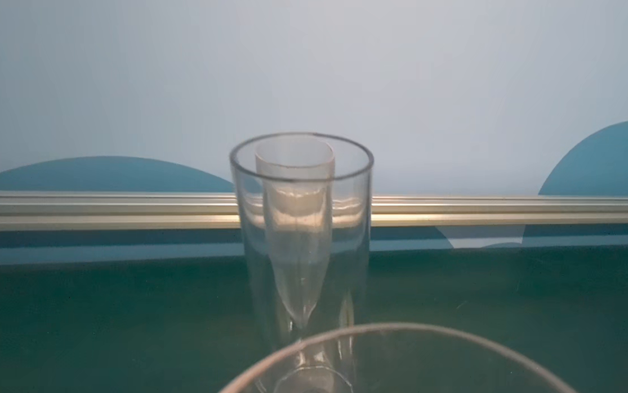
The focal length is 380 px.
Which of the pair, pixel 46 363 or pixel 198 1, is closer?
pixel 46 363

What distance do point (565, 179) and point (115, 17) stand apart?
570 millimetres

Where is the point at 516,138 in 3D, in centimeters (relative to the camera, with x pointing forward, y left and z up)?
(49.5, -27.8, 7.2)

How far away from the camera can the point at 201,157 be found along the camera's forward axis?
0.484m

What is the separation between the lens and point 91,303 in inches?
17.53

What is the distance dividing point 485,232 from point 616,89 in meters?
0.244

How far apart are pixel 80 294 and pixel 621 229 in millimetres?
754

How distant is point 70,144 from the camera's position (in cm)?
47.4

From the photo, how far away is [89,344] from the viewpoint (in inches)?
15.49

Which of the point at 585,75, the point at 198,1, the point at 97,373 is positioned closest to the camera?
the point at 97,373

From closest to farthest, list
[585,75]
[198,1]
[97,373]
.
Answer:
[97,373] < [198,1] < [585,75]

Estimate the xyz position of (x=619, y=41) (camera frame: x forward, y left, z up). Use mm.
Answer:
(452, -384, 182)

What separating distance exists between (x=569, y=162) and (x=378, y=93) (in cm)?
30.3

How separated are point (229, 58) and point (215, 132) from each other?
75mm

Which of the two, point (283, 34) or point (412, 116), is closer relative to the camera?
point (283, 34)

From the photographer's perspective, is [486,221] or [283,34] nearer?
[283,34]

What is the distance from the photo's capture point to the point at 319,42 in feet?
1.456

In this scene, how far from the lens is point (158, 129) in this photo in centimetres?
47.1

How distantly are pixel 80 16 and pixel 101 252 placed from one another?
23.2cm

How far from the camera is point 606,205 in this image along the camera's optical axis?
0.492 metres

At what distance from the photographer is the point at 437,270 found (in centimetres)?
48.5

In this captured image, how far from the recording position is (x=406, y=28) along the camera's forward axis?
1.446 ft

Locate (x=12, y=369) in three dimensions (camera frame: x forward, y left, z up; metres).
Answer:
(0.372, 0.259, -0.145)
